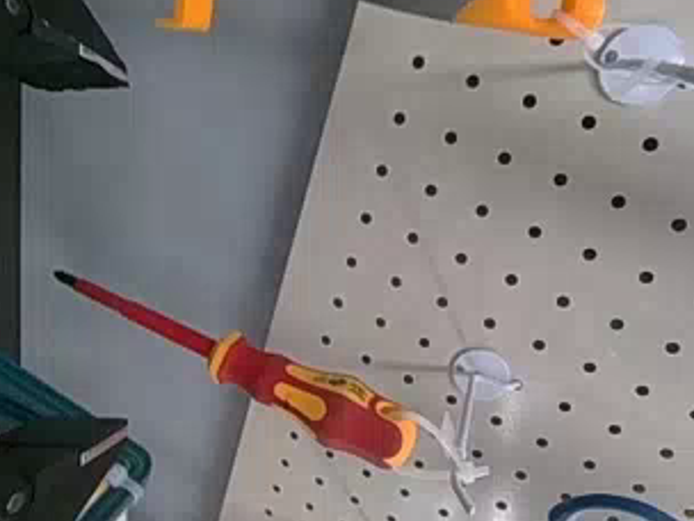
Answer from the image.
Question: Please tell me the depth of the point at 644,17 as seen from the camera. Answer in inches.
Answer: Somewhere near 8.4 inches.

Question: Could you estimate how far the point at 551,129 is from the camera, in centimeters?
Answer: That's 23.7 centimeters.

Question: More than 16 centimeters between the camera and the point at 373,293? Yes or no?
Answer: yes

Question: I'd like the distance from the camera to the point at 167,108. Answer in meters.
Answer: Somewhere near 0.342 meters.

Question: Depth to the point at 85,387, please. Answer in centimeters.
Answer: Roughly 47.6 centimeters.

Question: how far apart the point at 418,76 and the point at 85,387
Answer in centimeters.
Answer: Estimated: 42.3 centimeters.

